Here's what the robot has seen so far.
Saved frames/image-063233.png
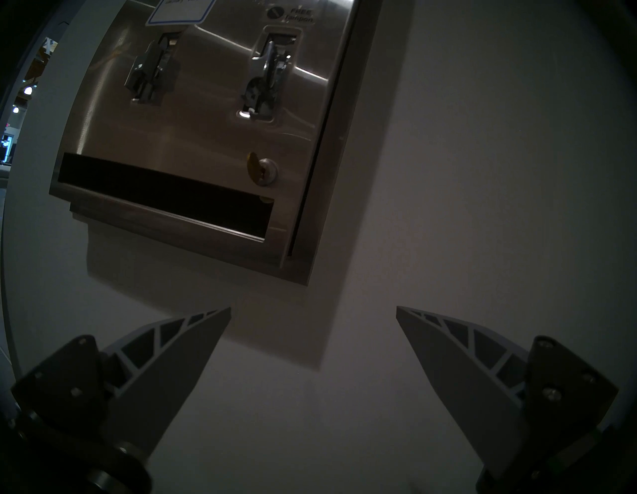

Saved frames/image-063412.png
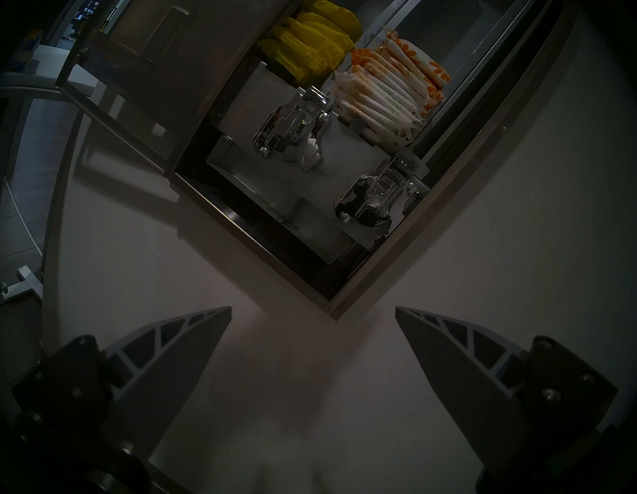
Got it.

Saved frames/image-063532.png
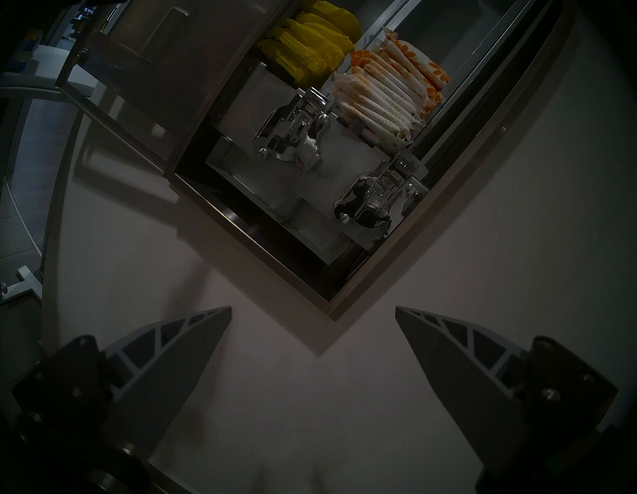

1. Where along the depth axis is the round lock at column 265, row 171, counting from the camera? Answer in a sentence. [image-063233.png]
The camera is 19.9cm from the round lock at column 265, row 171.
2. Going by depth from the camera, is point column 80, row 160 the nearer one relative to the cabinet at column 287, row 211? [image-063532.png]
No
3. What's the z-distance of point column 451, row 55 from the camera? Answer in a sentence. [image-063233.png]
It's about 23.5cm away.
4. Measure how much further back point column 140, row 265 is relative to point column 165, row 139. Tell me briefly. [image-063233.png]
By about 5.3cm.
